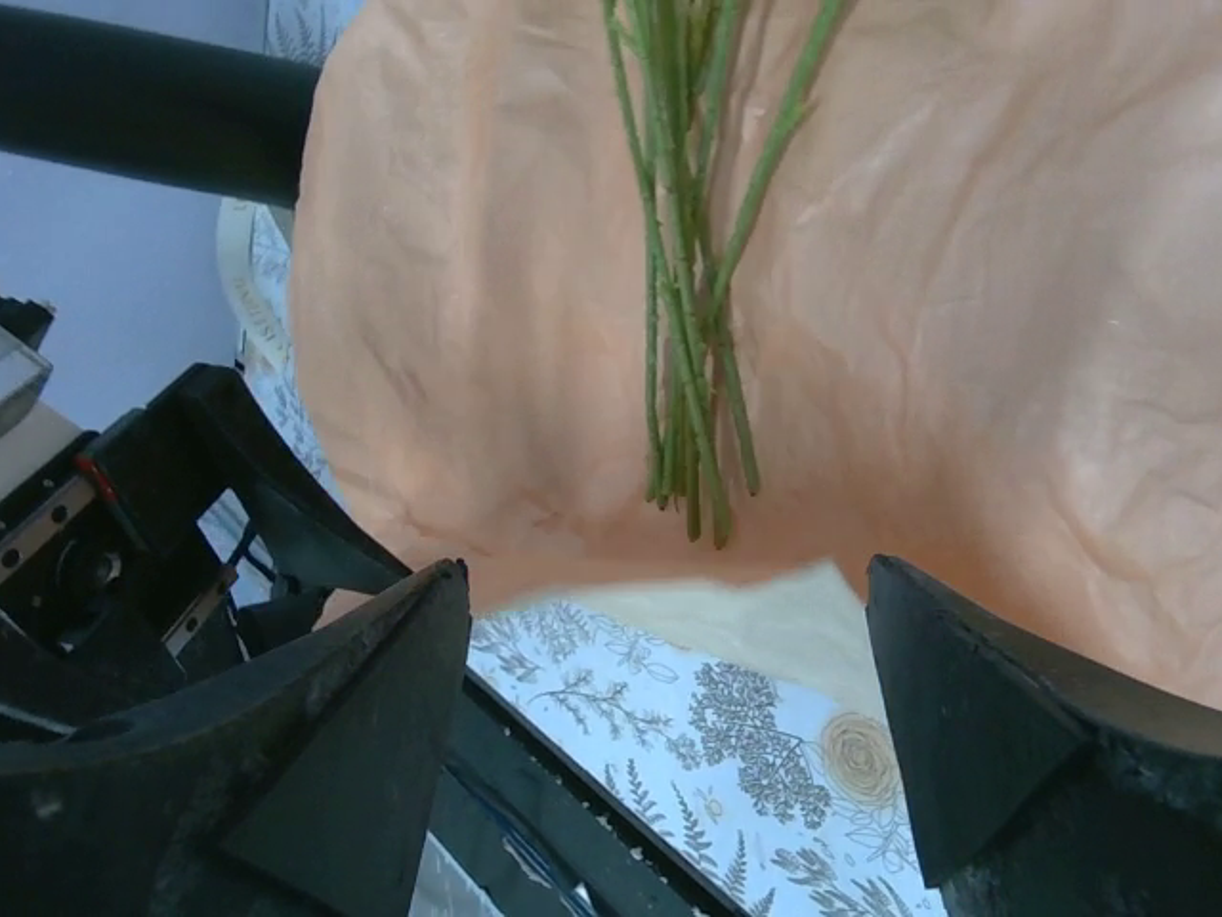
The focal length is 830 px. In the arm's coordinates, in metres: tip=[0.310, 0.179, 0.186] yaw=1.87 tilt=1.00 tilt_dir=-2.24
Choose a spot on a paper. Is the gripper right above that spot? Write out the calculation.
Paper: pixel (1106, 287)
Going straight down, the gripper lands at: (1018, 479)
Gap right in the picture ≈ 0.031 m
Gap up in the picture ≈ 0.060 m
Picture right, in the arm's axes = (cos(yaw), sin(yaw)) = (cos(1.87), sin(1.87)) = (-0.295, 0.956)
Picture up, in the arm's axes = (-sin(yaw), cos(yaw)) = (-0.956, -0.295)
Move = gap right × picture right + gap up × picture up = 0.031 × (-0.295, 0.956) + 0.060 × (-0.956, -0.295) = (-0.067, 0.012) m
Goal = tip + move = (0.310, 0.179) + (-0.067, 0.012) = (0.243, 0.191) m
Length of the move = √((-0.067)² + 0.012²) = 0.068 m
Lined up (within 0.02 m)? 0.068 ≥ 0.02, so no
